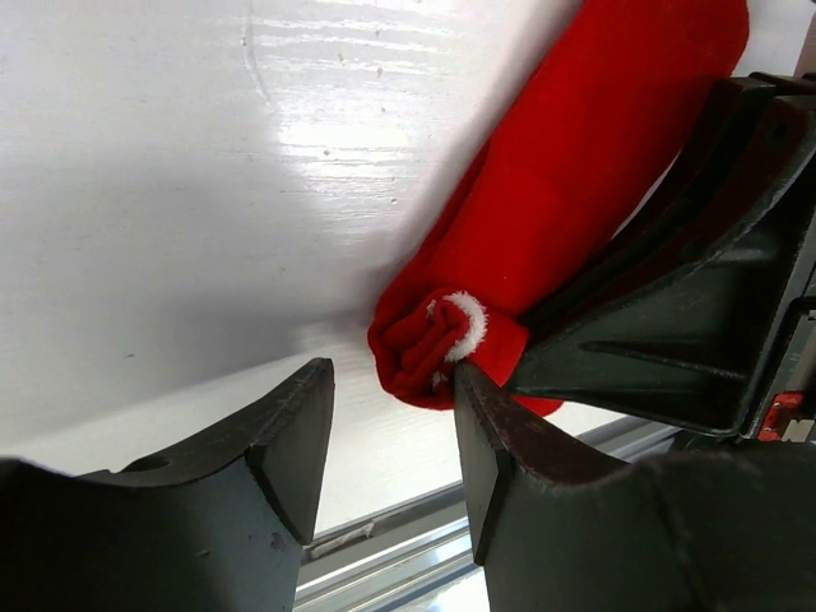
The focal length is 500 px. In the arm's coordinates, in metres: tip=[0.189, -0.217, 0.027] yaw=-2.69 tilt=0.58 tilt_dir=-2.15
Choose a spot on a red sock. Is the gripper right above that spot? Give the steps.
Red sock: pixel (604, 114)
Where the gripper would land: (375, 346)
Offset right in the picture ≈ 0.078 m
Offset up in the picture ≈ 0.062 m
Picture right, in the arm's axes = (cos(yaw), sin(yaw)) = (cos(-2.69), sin(-2.69)) = (-0.900, -0.436)
Picture up, in the arm's axes = (-sin(yaw), cos(yaw)) = (0.436, -0.900)
Move = offset right × picture right + offset up × picture up = 0.078 × (-0.900, -0.436) + 0.062 × (0.436, -0.900) = (-0.043, -0.090) m
New position = tip + move = (0.189, -0.217) + (-0.043, -0.090) = (0.146, -0.307) m
Distance to move = √((-0.043)² + (-0.090)²) = 0.100 m
Lined up (within 0.02 m)? 0.100 ≥ 0.02, so no
